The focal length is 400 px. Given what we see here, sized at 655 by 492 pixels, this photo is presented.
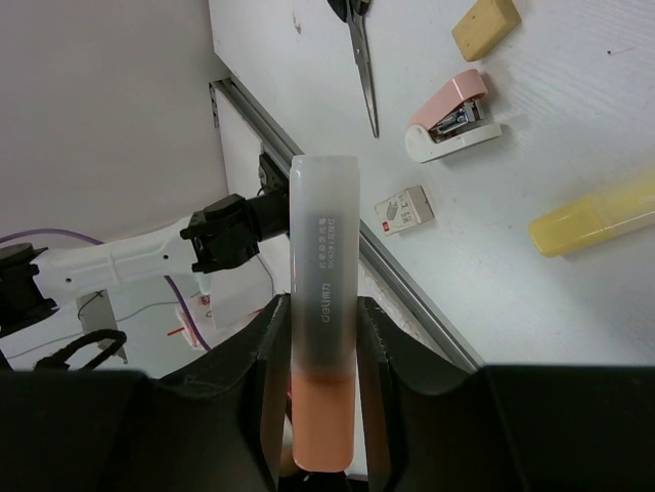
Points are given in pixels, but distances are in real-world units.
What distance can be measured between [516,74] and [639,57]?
5.9 cm

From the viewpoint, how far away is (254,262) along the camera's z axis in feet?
2.76

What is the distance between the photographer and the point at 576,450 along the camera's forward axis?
1.15 inches

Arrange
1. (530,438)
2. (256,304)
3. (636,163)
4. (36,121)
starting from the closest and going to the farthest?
(530,438), (636,163), (36,121), (256,304)

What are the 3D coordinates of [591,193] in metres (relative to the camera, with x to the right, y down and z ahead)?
(0.138, -0.026, 0.206)

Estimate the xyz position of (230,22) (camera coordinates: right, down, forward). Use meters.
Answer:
(-0.129, -0.308, 0.555)

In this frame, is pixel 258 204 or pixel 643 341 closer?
pixel 643 341

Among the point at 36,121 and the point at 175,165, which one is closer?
the point at 36,121

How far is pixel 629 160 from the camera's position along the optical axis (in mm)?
185

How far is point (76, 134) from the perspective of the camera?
0.65 meters

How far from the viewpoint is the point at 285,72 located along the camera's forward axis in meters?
0.47

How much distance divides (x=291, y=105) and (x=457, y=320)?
310mm

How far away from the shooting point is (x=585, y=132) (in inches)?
7.81

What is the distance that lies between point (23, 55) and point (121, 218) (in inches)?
12.80

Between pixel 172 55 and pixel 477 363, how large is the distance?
2.082 feet

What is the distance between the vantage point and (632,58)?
17.2cm

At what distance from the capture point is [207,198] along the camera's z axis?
2.866 ft
